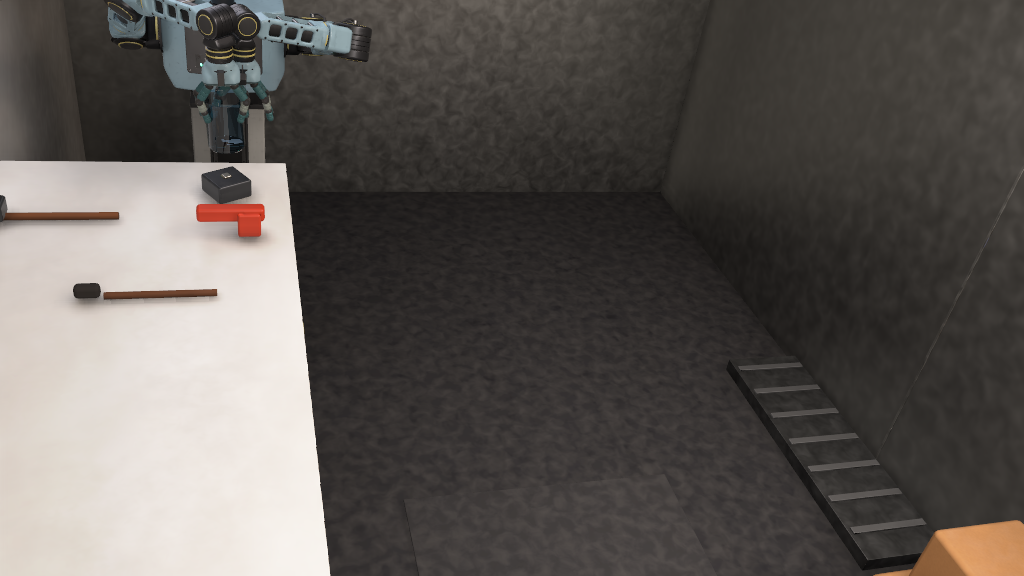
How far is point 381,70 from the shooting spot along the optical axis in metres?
3.884

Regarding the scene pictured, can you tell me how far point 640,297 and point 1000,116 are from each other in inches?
62.88

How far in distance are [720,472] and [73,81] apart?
9.486 feet

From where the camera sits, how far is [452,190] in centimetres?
431.8

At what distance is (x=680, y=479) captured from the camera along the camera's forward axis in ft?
9.597

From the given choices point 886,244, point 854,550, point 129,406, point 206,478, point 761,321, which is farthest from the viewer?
point 761,321

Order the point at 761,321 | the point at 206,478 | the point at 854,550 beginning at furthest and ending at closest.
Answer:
the point at 761,321
the point at 854,550
the point at 206,478

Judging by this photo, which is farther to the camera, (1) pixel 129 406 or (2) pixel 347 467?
(2) pixel 347 467

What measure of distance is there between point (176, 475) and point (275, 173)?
107.9 cm

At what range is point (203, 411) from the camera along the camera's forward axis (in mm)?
1608

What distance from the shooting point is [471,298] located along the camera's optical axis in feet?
11.840

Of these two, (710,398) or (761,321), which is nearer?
(710,398)

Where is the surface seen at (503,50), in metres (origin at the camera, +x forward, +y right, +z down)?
(3.971, -0.038, -1.054)

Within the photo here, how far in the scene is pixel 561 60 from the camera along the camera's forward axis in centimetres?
406.8

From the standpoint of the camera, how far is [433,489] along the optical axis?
2741mm

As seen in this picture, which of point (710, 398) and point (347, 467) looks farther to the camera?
point (710, 398)

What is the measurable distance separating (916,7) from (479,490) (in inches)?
80.77

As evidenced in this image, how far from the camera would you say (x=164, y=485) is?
4.784 feet

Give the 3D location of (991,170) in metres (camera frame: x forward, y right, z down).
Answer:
(2.571, 1.377, -0.337)

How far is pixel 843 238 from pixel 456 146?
71.29 inches

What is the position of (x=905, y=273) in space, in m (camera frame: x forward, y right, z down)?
(2.920, 1.284, -0.047)

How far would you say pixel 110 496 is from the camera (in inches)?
56.10

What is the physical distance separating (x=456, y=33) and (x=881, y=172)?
185.6 centimetres
